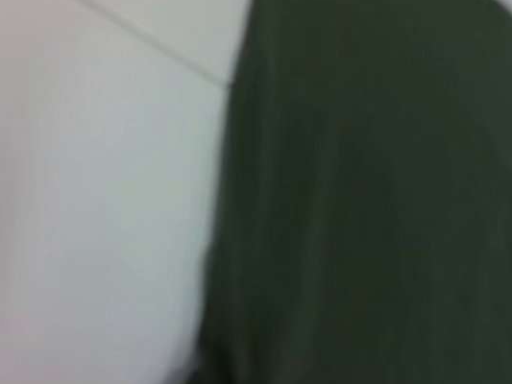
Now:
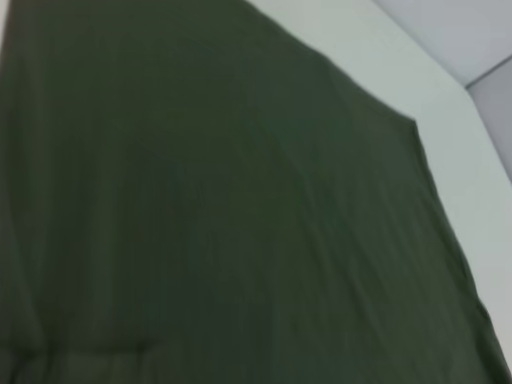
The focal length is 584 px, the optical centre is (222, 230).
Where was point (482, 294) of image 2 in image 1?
out of view
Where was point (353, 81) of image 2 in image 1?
out of view
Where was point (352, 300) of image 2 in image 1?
out of view
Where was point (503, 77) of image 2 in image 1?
out of view
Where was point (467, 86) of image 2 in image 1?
out of view
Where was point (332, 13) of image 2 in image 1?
out of view
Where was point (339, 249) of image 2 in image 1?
out of view
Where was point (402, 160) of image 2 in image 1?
out of view
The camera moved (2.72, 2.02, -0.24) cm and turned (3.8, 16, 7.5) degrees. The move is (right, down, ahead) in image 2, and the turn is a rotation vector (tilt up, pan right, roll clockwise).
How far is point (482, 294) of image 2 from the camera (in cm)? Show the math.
Same point in image 1: out of view, so can't triangulate
Estimated depth ≈ 62.7 cm
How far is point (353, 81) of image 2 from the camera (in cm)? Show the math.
Same point in image 1: out of view, so can't triangulate
Estimated depth ≈ 67.2 cm
